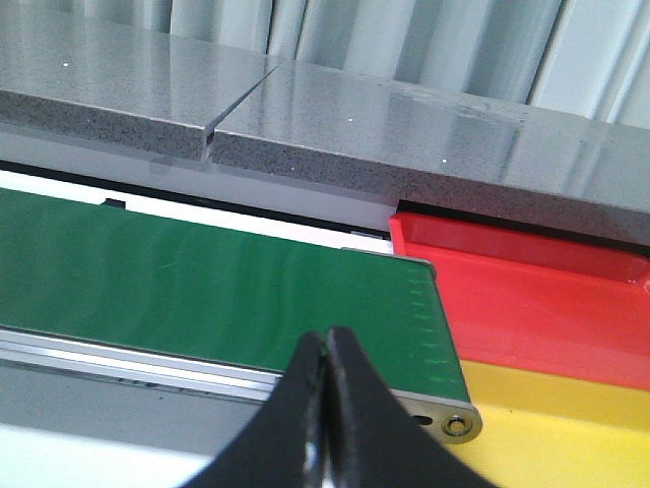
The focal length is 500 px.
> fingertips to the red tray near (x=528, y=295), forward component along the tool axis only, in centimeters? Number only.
35.2
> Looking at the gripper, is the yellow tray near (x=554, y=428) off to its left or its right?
right
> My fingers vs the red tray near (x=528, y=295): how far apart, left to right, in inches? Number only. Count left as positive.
-8.2
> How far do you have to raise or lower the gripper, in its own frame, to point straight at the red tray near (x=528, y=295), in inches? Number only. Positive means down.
6.6
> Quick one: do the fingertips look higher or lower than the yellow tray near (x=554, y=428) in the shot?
higher
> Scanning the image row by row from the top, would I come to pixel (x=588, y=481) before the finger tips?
no
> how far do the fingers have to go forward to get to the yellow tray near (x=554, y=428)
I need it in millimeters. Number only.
177
